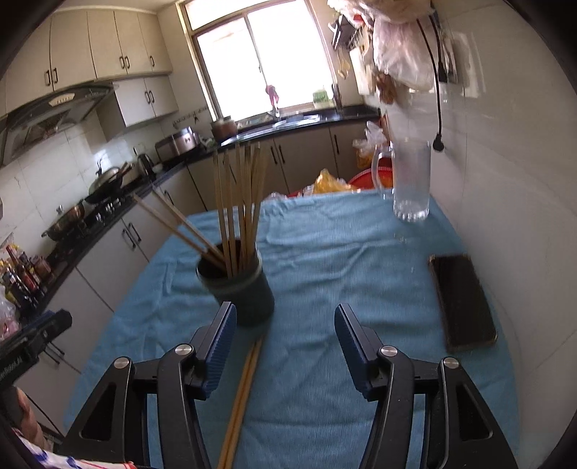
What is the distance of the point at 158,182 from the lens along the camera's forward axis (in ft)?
4.095

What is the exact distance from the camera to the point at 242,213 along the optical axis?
10.12 inches

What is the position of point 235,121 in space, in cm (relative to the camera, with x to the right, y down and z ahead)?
(-47.5, -122.9, 184.4)

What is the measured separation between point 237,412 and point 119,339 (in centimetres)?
29.3

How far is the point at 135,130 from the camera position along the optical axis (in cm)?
148.8

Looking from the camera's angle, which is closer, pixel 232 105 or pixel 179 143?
pixel 179 143

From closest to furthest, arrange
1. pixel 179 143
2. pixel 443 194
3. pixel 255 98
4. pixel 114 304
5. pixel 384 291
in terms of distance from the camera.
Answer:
pixel 384 291, pixel 443 194, pixel 114 304, pixel 179 143, pixel 255 98

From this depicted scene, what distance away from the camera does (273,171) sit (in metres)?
1.475

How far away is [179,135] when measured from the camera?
139.7 centimetres

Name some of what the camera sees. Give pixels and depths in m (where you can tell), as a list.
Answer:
- black phone [463,303]: 0.217 m
- table [343,252]: 0.370 m
- clear glass mug [411,180]

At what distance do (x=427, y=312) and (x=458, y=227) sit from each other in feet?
1.363

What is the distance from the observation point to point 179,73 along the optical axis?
1433mm

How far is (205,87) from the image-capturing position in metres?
1.581

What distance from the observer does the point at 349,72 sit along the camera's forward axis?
49.51 inches

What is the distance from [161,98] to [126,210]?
1260 millimetres

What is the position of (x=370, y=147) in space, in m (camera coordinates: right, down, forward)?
(0.463, -0.547, 1.040)

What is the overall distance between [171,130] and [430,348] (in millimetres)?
2512

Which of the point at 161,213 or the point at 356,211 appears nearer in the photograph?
the point at 356,211
